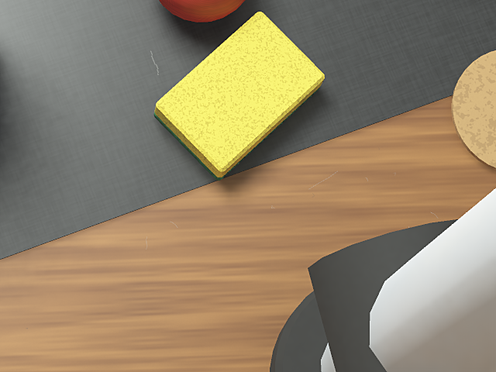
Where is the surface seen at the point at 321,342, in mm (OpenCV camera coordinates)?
(44, 95, 1112)

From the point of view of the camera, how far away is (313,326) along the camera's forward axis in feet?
3.656

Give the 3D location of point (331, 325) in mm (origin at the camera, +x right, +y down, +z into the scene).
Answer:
(45, 76, 991)

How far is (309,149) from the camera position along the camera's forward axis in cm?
118.0

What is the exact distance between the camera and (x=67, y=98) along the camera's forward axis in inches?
45.99

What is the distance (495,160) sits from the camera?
1.187 m

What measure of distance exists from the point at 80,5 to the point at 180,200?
14.3 centimetres

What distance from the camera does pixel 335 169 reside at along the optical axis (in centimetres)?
117.8

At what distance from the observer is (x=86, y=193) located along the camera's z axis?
1.154 metres

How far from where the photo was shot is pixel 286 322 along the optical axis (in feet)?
3.744

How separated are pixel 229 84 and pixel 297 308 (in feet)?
0.494

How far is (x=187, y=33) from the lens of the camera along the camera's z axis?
1.189 metres

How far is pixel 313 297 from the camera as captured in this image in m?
1.120

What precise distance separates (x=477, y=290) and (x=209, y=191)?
383mm

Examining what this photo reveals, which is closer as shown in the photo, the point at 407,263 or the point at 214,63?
the point at 407,263

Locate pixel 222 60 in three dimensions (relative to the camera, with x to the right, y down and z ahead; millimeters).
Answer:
(-16, -80, 1161)

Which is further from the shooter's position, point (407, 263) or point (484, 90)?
point (484, 90)

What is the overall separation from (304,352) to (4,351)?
18.5 cm

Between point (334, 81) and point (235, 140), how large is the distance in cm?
8.7

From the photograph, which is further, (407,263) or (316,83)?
(316,83)

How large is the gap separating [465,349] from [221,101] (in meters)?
0.342
